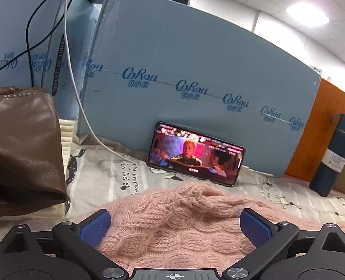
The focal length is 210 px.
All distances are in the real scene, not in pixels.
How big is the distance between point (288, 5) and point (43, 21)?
3.77m

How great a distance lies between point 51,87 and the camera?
331 mm

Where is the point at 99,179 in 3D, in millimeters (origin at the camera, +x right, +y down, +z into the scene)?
(-92, 49, 249)

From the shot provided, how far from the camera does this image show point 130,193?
24.4 centimetres

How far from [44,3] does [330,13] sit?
3603 millimetres

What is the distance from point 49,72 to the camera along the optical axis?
30.9 centimetres

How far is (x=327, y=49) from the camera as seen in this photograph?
3396 millimetres

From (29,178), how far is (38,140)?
49 millimetres

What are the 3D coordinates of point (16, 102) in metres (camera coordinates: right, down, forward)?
(-0.204, -0.054, 0.219)

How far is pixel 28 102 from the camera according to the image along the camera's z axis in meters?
0.23

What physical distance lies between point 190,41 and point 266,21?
4.19 meters

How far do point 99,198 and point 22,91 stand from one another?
0.19m

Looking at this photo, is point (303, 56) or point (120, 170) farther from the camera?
point (303, 56)

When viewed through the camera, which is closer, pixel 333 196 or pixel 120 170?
pixel 120 170

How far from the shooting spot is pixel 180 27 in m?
0.30

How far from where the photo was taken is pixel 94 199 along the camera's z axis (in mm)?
216

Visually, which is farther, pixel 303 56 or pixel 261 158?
pixel 303 56

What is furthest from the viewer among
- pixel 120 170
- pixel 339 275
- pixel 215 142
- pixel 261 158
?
pixel 261 158

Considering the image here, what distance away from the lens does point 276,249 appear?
0.07m

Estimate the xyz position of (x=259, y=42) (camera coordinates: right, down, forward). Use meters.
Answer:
(0.155, -0.181, 0.333)

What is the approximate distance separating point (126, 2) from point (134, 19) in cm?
3.1

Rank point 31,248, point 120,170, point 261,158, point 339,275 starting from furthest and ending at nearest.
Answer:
point 261,158, point 120,170, point 31,248, point 339,275

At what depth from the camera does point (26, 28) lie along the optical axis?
259mm
